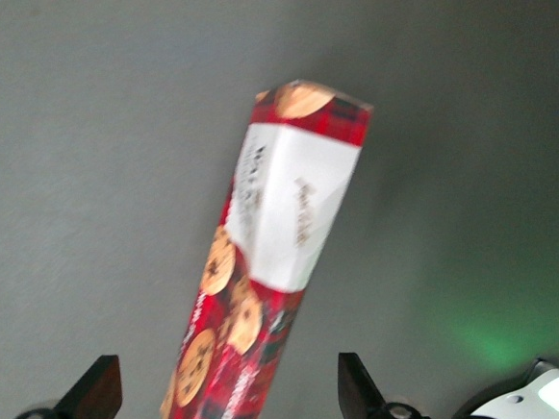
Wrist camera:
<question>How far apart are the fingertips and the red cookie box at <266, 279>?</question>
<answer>~1.5 in.</answer>
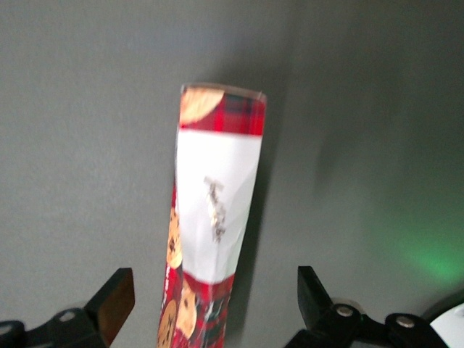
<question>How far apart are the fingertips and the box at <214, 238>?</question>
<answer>~1.5 in.</answer>
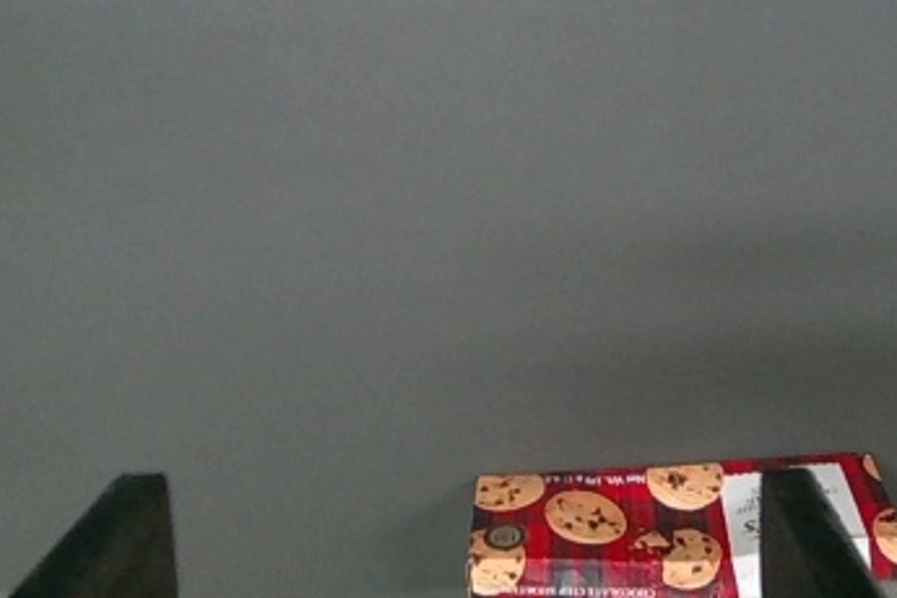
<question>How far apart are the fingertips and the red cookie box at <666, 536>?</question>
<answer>~17.3 in.</answer>
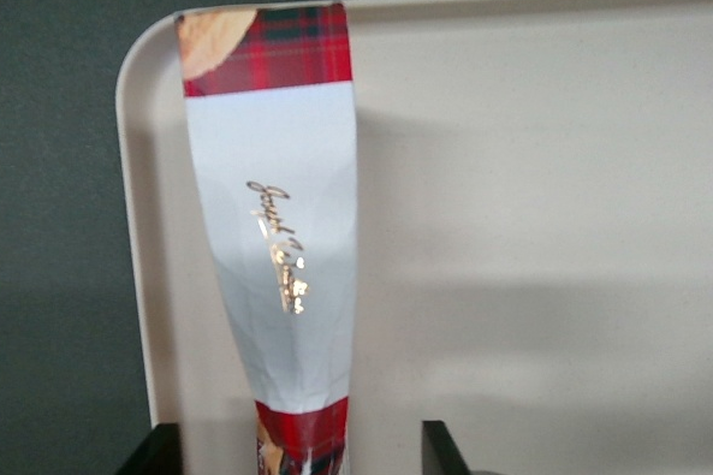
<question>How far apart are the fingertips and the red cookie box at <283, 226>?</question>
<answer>~3.5 in.</answer>
